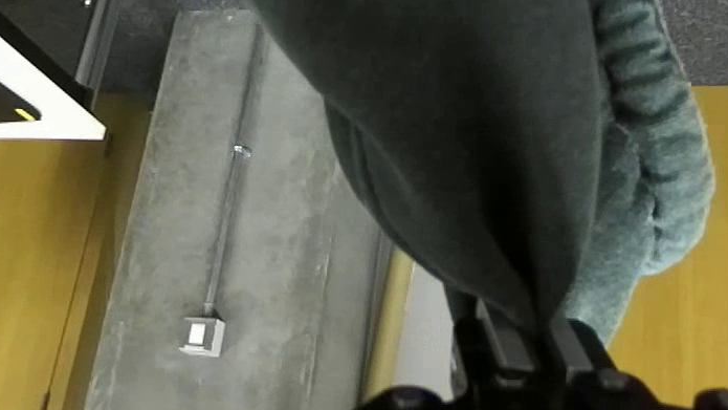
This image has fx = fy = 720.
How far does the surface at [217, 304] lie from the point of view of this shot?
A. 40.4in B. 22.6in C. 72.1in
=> C.
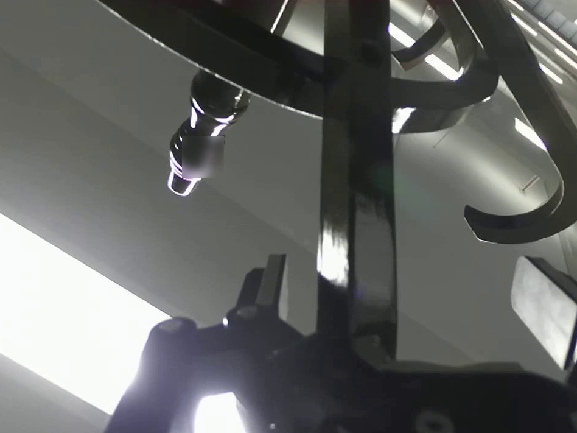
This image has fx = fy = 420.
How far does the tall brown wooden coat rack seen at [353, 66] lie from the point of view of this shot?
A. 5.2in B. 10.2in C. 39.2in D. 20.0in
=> A.
